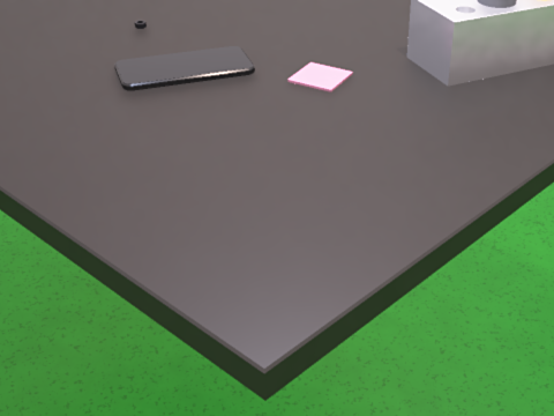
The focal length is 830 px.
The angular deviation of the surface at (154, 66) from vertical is 90°.
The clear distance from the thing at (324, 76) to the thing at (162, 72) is 45mm.
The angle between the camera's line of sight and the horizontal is 33°.
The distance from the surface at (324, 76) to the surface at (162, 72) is 185mm.
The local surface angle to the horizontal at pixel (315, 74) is 0°.
